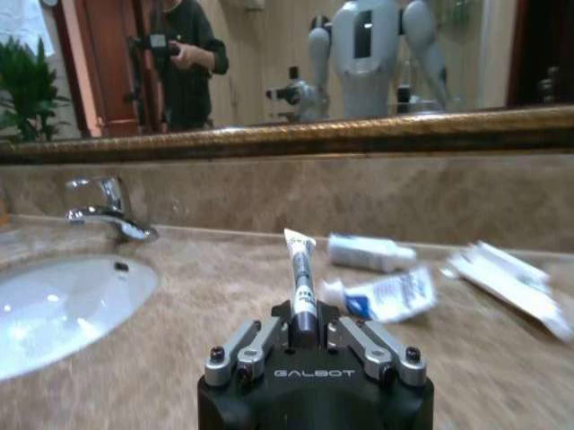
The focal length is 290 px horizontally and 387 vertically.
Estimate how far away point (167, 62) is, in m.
1.587
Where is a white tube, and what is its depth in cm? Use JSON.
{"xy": [365, 253], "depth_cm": 47.2}
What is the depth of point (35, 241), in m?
0.745
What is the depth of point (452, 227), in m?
0.517
